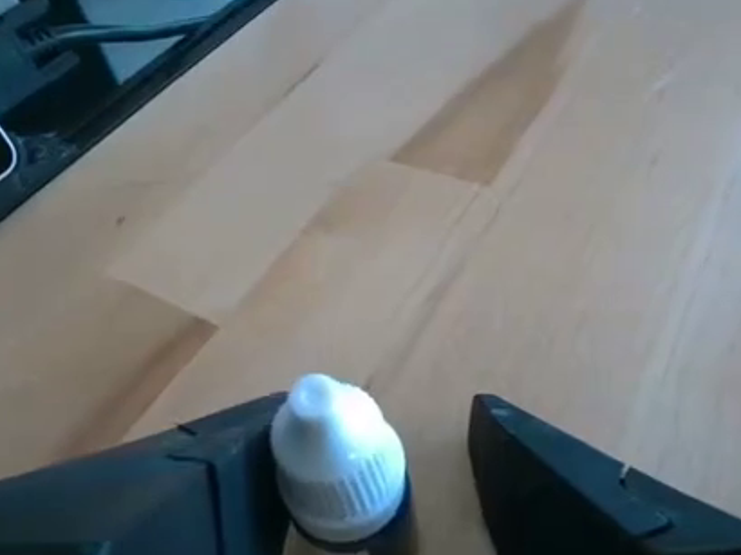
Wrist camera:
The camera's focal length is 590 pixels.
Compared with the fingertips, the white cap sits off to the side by 1.0 centimetres to the left.
